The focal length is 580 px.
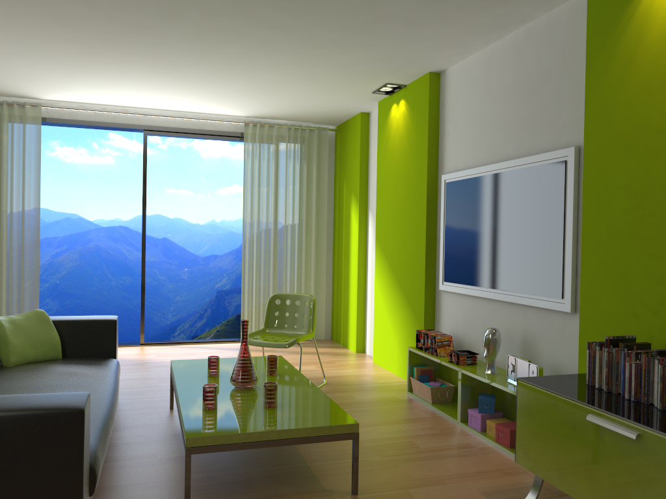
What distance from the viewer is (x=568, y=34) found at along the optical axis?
3332 mm

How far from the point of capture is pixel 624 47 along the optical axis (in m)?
2.81

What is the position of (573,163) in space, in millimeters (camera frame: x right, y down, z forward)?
(1349, -483, 3229)

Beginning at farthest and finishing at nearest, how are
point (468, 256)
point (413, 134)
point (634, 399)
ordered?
point (413, 134), point (468, 256), point (634, 399)

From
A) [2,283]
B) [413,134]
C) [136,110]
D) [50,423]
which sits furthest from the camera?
[136,110]

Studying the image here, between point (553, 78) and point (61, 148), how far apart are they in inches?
422

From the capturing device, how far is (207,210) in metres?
12.7

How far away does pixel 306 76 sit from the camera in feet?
16.3

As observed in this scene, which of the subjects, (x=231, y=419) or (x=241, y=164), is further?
(x=241, y=164)

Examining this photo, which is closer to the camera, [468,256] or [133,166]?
[468,256]

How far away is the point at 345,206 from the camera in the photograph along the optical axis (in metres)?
6.74

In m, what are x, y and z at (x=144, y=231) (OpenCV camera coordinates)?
(-2.12, -0.20, 6.50)

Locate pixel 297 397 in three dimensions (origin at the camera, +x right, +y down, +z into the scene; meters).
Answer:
(-0.20, 0.82, 3.20)

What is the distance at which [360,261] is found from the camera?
6.32 m

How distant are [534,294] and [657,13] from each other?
5.41ft

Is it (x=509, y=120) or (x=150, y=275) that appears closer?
(x=509, y=120)

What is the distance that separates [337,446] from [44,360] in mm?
2057

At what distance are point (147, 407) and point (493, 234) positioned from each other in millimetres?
2730

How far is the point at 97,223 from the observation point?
39.4 ft

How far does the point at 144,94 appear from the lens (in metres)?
5.70

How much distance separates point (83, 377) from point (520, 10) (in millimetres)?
3442

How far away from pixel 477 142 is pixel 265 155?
3.12 metres

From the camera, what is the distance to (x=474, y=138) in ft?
14.0
